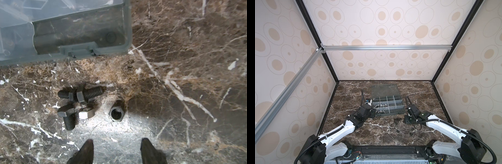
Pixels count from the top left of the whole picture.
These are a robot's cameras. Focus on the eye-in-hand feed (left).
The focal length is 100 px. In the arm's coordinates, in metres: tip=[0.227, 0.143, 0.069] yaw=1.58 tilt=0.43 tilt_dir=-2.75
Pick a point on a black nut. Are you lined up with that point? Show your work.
Black nut: at (116, 114)
Where the gripper would land: (124, 118)
Error right in the picture ≈ -0.011 m
Error up in the picture ≈ 0.008 m
Picture right, in the arm's axes = (cos(yaw), sin(yaw)) = (cos(1.58), sin(1.58)) = (-0.009, 1.000)
Picture up, in the arm's axes = (-sin(yaw), cos(yaw)) = (-1.000, -0.009)
Move = error right * picture right + error up * picture up = -0.011 * (-0.009, 1.000) + 0.008 * (-1.000, -0.009) = (-0.008, -0.011) m
Goal = tip + move = (0.227, 0.143) + (-0.008, -0.011) = (0.219, 0.132) m
Length of the move = sqrt((-0.008)^2 + (-0.011)^2) = 0.014 m
Lined up (within 0.02 m)? 0.014 < 0.02, so yes
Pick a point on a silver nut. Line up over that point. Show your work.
Silver nut: at (85, 113)
Where the gripper would land: (124, 118)
Error right in the picture ≈ -0.051 m
Error up in the picture ≈ 0.011 m
Picture right, in the arm's axes = (cos(yaw), sin(yaw)) = (cos(1.58), sin(1.58)) = (-0.009, 1.000)
Picture up, in the arm's axes = (-sin(yaw), cos(yaw)) = (-1.000, -0.009)
Move = error right * picture right + error up * picture up = -0.051 * (-0.009, 1.000) + 0.011 * (-1.000, -0.009) = (-0.011, -0.051) m
Goal = tip + move = (0.227, 0.143) + (-0.011, -0.051) = (0.216, 0.092) m
Length of the move = sqrt((-0.011)^2 + (-0.051)^2) = 0.052 m
Lined up before moving (within 0.02 m)? 0.052 >= 0.02, so no
